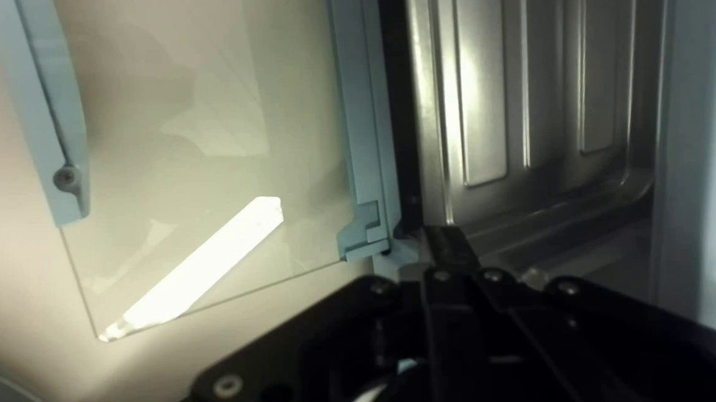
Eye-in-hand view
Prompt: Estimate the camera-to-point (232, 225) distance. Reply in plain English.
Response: It's about 0.259 metres away.

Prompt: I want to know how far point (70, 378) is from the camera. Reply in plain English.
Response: 0.236 metres, roughly.

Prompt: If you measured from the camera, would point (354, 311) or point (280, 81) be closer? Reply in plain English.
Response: Point (354, 311), it seems.

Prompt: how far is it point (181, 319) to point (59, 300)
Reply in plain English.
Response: It's about 0.060 metres.

